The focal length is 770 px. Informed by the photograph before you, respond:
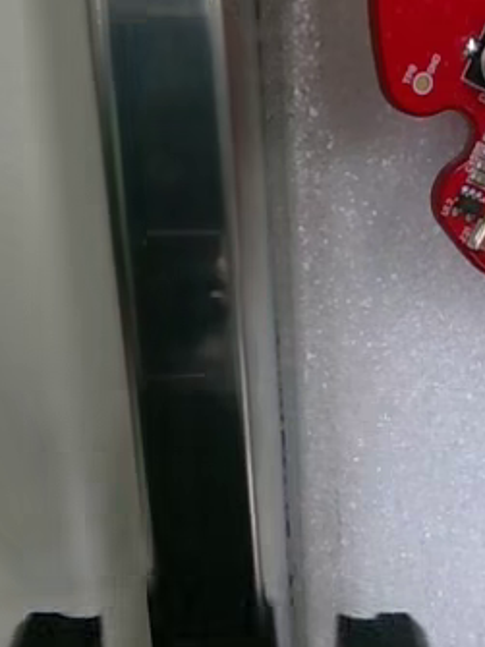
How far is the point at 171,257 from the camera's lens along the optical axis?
69 mm

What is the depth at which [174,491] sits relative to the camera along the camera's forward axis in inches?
3.03

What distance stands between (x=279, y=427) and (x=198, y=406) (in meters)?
0.034

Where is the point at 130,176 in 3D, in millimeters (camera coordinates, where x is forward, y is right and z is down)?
(67, -10, -13)

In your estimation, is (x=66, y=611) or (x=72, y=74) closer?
(x=72, y=74)

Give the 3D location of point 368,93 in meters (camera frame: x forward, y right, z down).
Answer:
(0.092, 0.015, -0.028)

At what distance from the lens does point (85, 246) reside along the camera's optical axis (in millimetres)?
100

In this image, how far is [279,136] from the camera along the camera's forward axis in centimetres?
9.2

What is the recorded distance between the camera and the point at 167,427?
75mm

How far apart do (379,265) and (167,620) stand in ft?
0.163

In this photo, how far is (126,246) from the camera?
69mm

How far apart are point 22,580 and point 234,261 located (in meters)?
0.070

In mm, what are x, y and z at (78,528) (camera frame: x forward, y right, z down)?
(113, -24, 30)

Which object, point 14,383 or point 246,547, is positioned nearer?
point 246,547

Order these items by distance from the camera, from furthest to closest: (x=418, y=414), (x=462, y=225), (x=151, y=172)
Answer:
(x=418, y=414)
(x=462, y=225)
(x=151, y=172)

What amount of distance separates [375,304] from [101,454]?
4.4cm

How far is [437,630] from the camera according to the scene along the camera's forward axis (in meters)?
0.120

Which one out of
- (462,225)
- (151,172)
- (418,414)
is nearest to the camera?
(151,172)

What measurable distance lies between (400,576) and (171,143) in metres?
0.078

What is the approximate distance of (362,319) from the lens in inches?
4.01

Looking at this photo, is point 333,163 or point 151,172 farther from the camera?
point 333,163

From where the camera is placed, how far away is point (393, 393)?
10.6 centimetres

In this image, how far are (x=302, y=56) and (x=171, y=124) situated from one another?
0.031m
